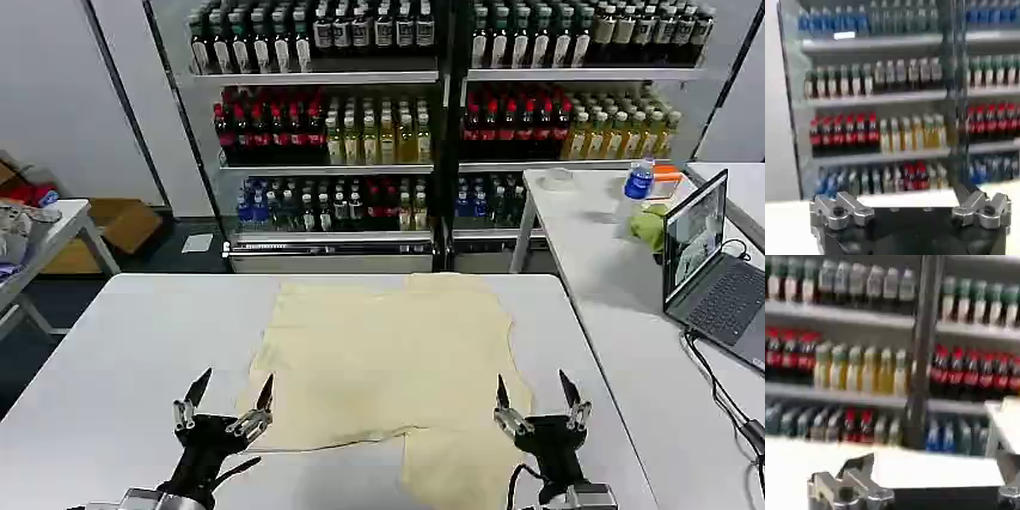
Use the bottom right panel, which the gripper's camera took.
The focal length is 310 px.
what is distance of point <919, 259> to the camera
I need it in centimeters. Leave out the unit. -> 134.1
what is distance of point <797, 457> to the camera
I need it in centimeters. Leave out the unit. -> 52.9
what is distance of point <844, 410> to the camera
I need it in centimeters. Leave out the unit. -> 147.0
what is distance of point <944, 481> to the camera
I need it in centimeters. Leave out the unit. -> 48.3
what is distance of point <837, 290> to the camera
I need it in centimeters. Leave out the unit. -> 137.1
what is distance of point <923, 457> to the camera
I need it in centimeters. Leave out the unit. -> 55.4
